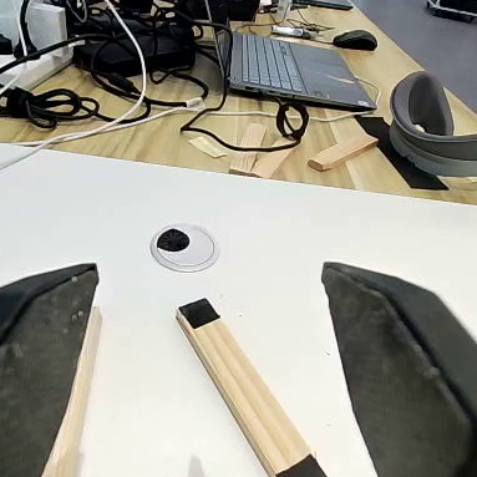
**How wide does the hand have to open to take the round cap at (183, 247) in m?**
0.055 metres

